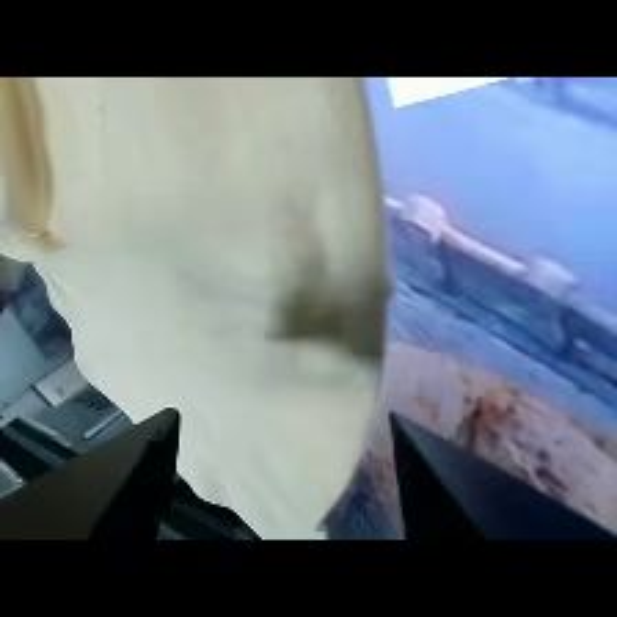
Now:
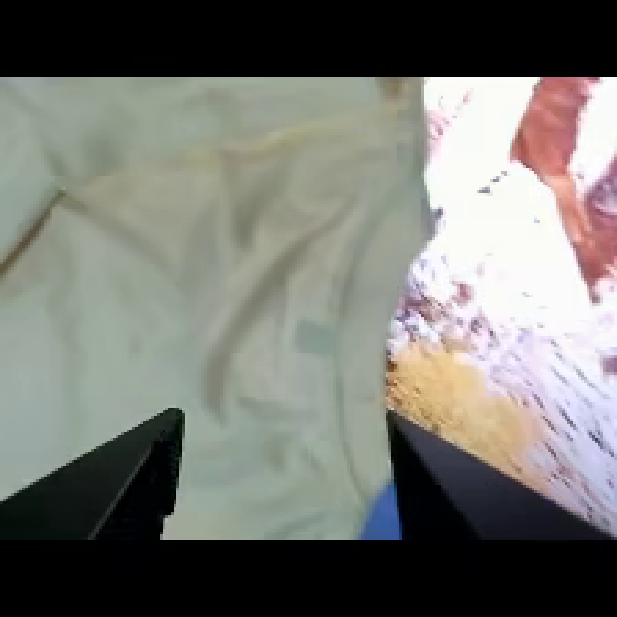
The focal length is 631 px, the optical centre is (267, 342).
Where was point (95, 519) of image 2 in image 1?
on the gripper
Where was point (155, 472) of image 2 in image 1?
on the gripper
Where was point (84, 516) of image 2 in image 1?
on the gripper
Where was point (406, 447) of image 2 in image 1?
on the gripper
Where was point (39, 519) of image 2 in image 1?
on the gripper
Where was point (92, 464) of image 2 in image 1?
on the gripper
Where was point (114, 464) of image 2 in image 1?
on the gripper
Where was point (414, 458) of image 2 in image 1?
on the gripper
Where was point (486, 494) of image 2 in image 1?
on the gripper
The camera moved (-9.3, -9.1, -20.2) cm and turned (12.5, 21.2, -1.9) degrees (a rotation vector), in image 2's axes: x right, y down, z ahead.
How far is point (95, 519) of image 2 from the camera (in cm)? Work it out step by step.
Match in image 1: it moves with the camera, so can't triangulate
Estimated depth: about 13.0 cm
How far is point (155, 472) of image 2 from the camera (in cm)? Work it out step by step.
Match in image 1: it moves with the camera, so can't triangulate
Estimated depth: about 17.0 cm
